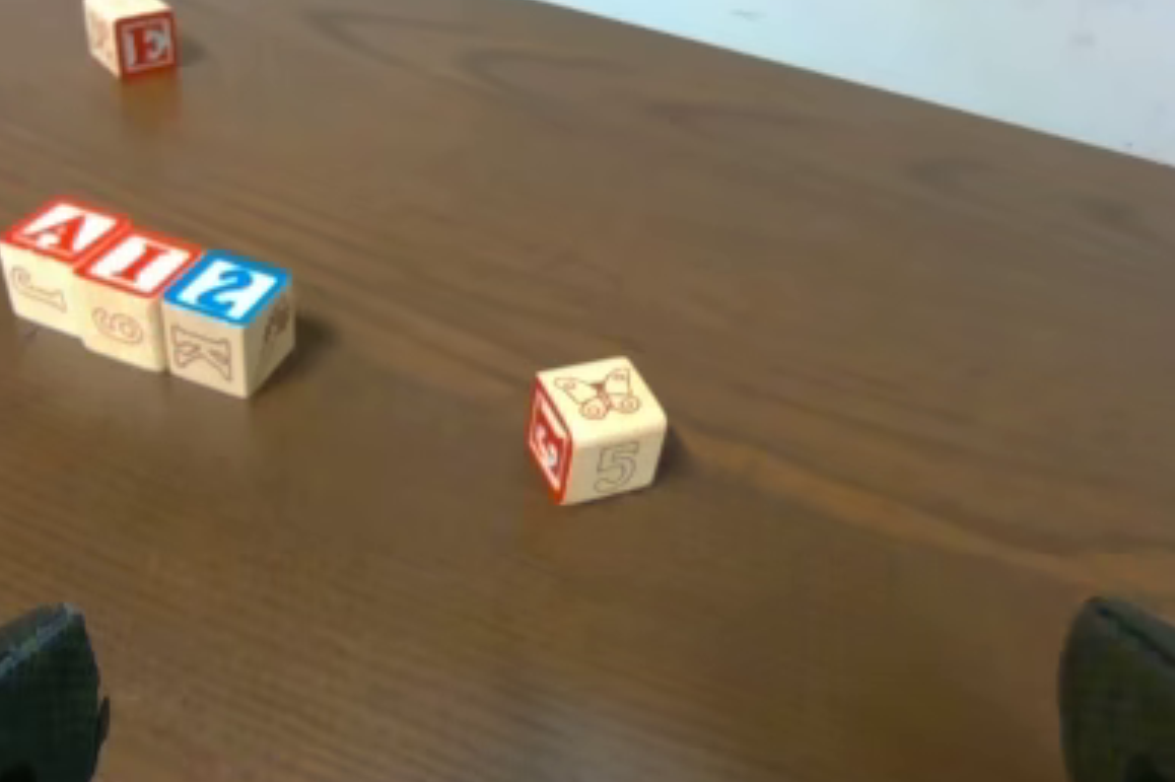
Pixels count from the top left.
If the image is given a quarter turn counterclockwise, would the pale block seen at 123,281 end up below or above the numbered block seen at 595,433? Below
Assuming identical actual sizes, which would cover more pixels: the cube seen at 129,16 or the pale block seen at 123,281? The pale block
Suppose someone rolled the numbered block seen at 595,433 directly at the cube seen at 129,16. Would it head toward the right or left of the photo? Left
If the photo is trimmed a little at a time from the top, which of the pale block seen at 123,281 or the numbered block seen at 595,433 gets cut off first? The pale block
